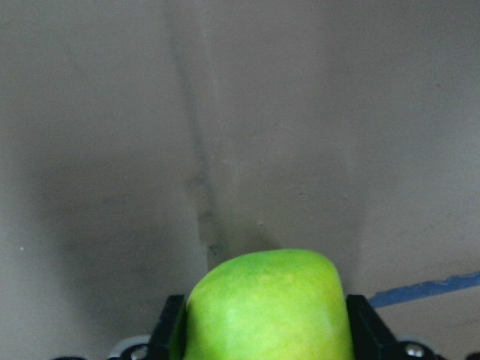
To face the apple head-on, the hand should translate 3 millimetres to the left and 14 millimetres up.
